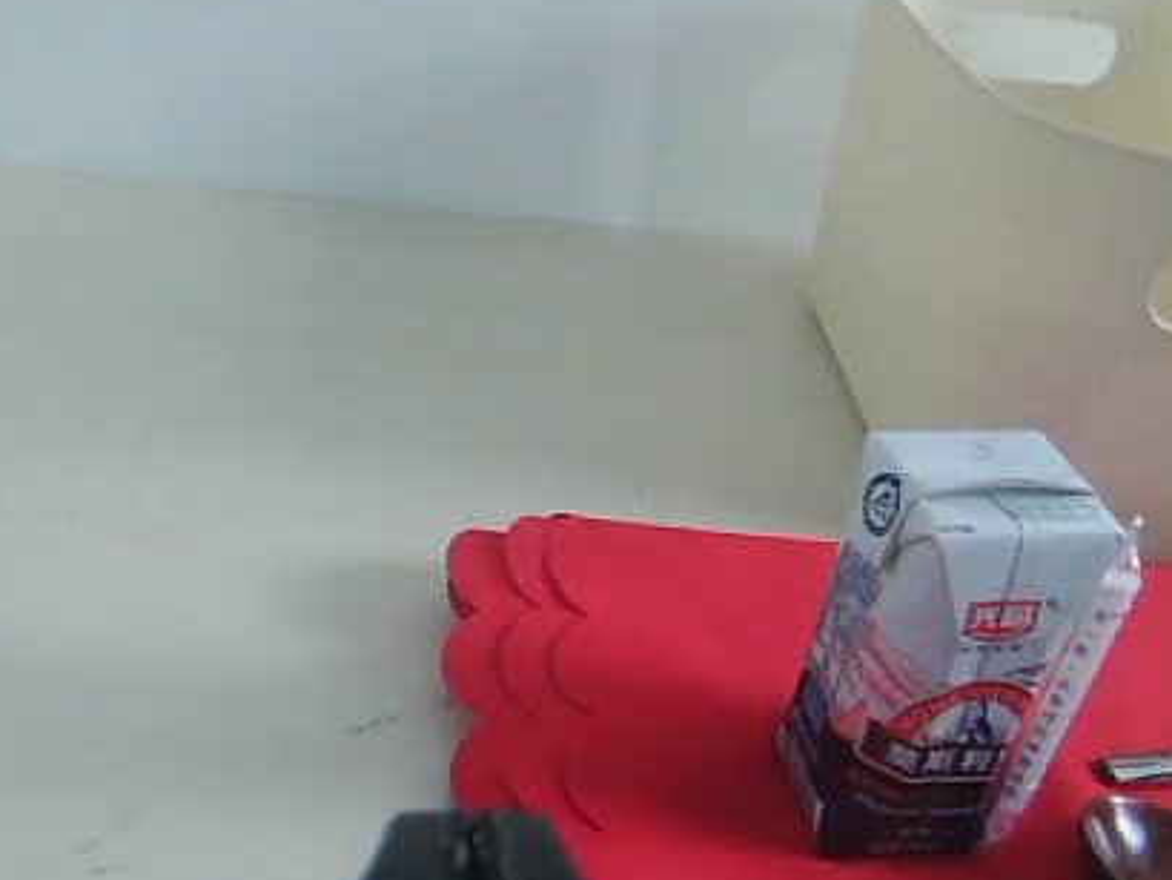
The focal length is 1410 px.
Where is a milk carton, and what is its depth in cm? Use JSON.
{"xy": [984, 580], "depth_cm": 29.5}
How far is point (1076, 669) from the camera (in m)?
0.319
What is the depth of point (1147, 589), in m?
0.451
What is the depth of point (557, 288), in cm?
62.5
